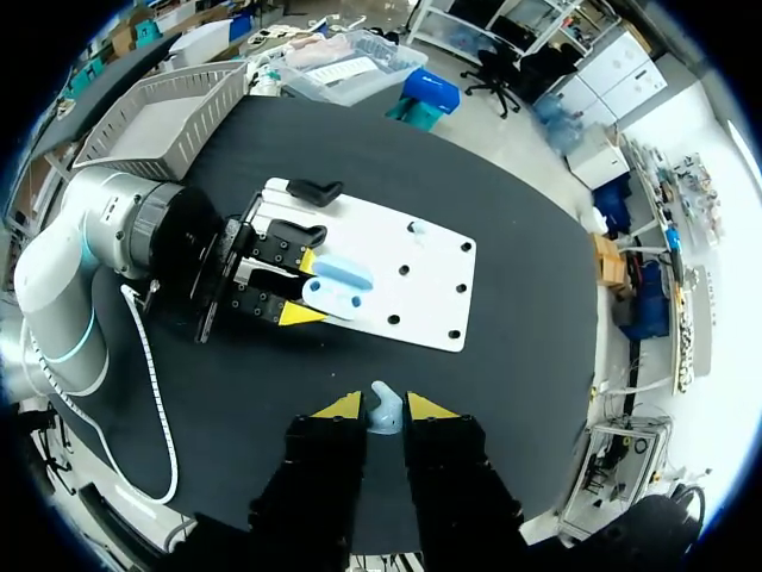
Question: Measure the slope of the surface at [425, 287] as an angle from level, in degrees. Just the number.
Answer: 0

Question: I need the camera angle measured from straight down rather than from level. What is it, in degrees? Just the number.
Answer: 19

